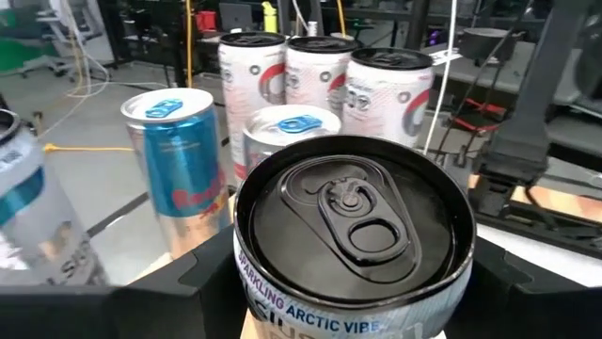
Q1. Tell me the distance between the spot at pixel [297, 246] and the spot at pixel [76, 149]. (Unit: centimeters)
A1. Approx. 274.1 cm.

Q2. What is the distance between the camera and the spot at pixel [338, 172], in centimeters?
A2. Approx. 8.7 cm.

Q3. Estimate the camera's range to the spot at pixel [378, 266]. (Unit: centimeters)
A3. Approx. 6.8 cm.

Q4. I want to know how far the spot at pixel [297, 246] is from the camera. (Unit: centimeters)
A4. Approx. 7.2 cm.

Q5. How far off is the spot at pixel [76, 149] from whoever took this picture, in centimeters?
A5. Approx. 223.0 cm.

